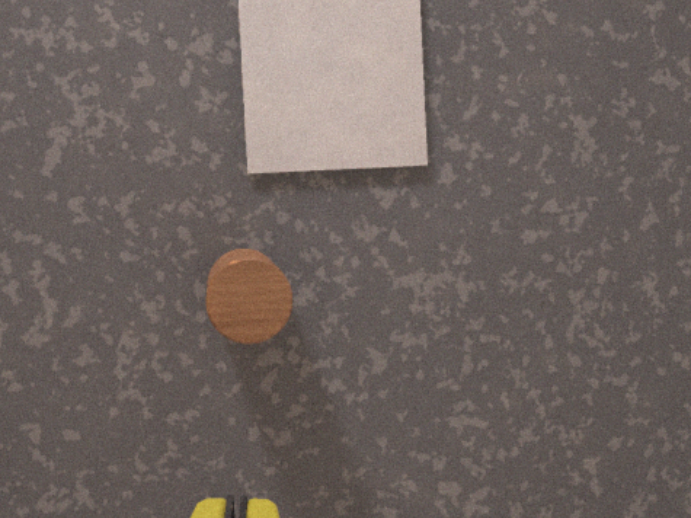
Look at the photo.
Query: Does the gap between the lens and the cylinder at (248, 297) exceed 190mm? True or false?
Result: true
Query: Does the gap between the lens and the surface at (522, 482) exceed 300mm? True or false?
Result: true
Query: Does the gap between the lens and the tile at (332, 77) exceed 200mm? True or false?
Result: true
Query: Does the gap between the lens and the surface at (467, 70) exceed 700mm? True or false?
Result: false
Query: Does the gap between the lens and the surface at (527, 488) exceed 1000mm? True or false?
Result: false
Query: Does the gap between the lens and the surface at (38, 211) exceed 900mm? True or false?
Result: false
